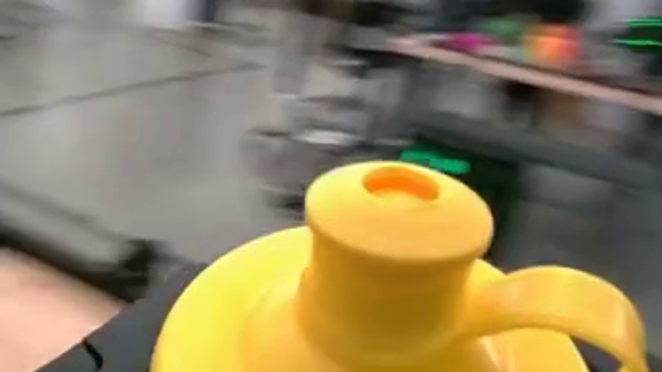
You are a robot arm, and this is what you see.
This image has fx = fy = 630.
1. Quick one: depth of the spot at pixel column 655, row 283? Answer in meters.
About 2.94 meters.
2. The spot at pixel column 571, row 28 from the spot at pixel column 76, row 200, distance? Answer in meters.
About 2.32 meters.
3. camera to the spot at pixel column 76, row 200 distance pls
Answer in meters.
About 2.62 meters.
4. Quick check: how far is the spot at pixel column 484, row 61 from the spot at pixel column 65, row 272? Answer in meters.
About 2.51 meters.
5. Which is nearer to us in this shot, the spot at pixel column 148, row 157 or the spot at pixel column 65, row 272?
The spot at pixel column 65, row 272.
6. What distance is the spot at pixel column 637, row 93 from the camera at? Answer in meters.
About 2.68 meters.
7. What is the depth value of the spot at pixel column 484, row 61? Answer in meters.
About 2.83 meters.
